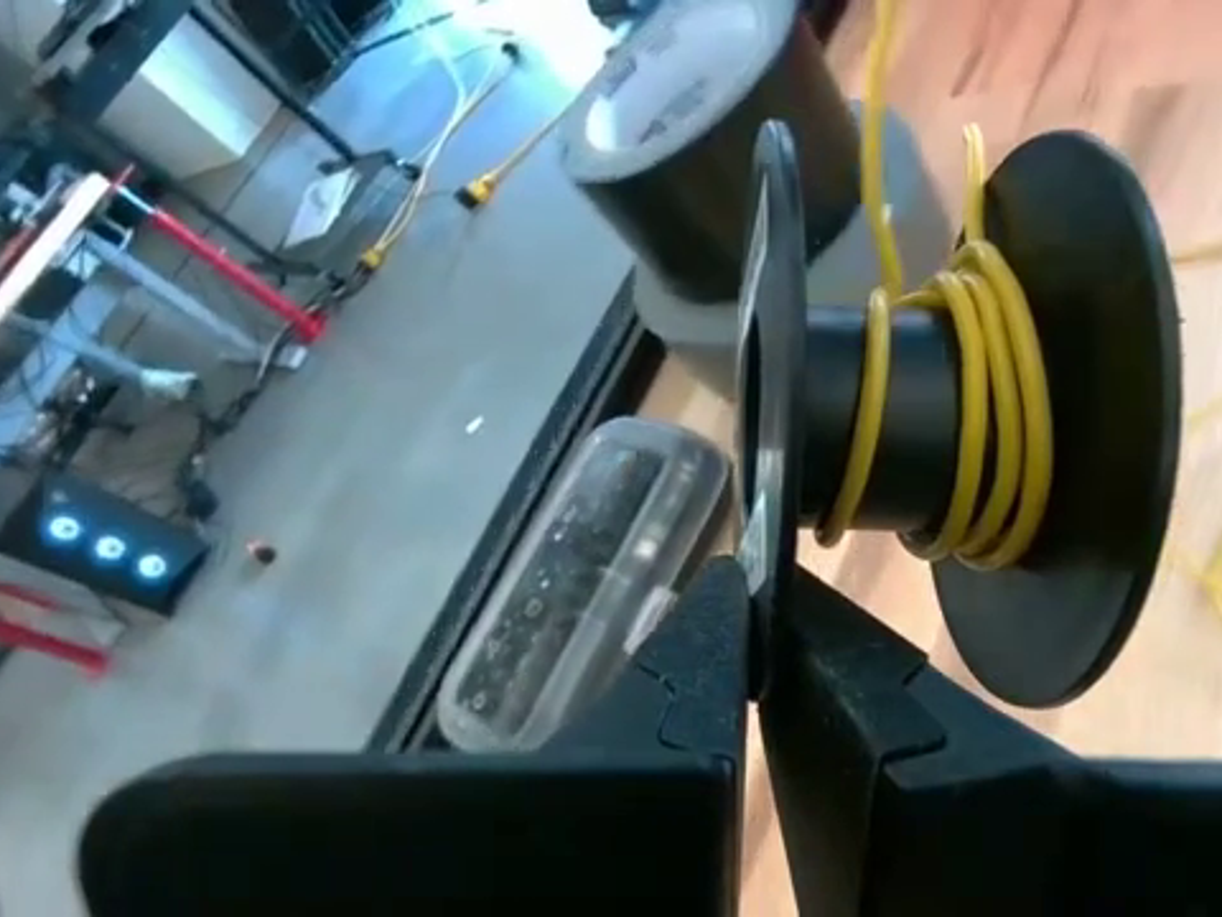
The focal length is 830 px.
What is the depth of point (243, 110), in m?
3.691
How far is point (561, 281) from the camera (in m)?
2.163
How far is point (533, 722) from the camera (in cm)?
30.6
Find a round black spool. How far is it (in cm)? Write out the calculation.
Position in the image: (670, 192)
Edge pixels: (620, 231), (821, 59)
Apparent span = sqrt((821 - 620)**2 + (231 - 59)**2) = 265 px
Actual span ~ 9.7 cm
Depth = focal length * actual span / apparent span = 830 * 9.7 / 265 = 30.4 cm
